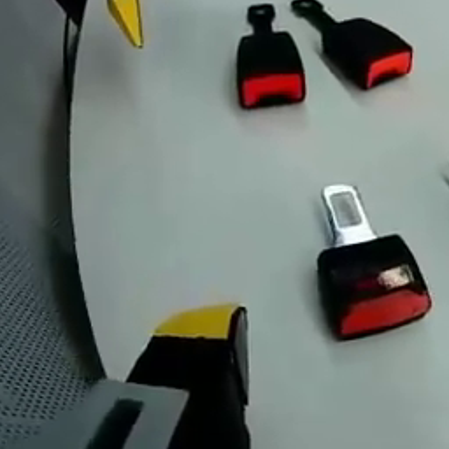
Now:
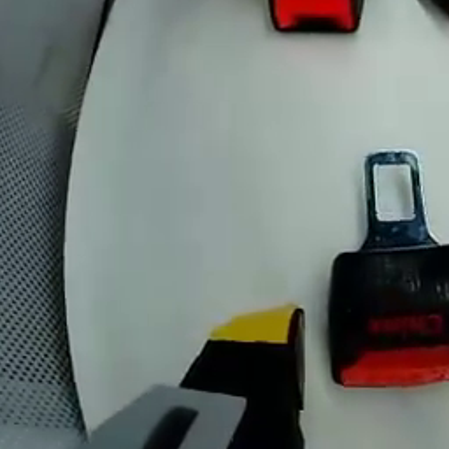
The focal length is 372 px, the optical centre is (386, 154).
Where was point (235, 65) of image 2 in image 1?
[204, 133]
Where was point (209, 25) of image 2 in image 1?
[172, 100]
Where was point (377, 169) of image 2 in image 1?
[330, 195]
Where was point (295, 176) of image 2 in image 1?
[271, 209]
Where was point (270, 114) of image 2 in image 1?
[242, 168]
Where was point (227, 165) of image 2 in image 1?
[217, 208]
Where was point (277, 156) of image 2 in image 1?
[255, 197]
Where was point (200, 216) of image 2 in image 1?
[206, 246]
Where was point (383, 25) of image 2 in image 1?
[310, 94]
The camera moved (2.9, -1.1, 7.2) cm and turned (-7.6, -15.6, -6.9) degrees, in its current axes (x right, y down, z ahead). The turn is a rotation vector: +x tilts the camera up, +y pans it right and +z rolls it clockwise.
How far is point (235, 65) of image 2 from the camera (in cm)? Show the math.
Same point in image 1: (204, 133)
Lens distortion: too large to triangulate
Depth: about 19.3 cm
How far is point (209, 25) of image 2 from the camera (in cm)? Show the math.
Same point in image 1: (172, 100)
Lens distortion: too large to triangulate
Depth: about 21.4 cm
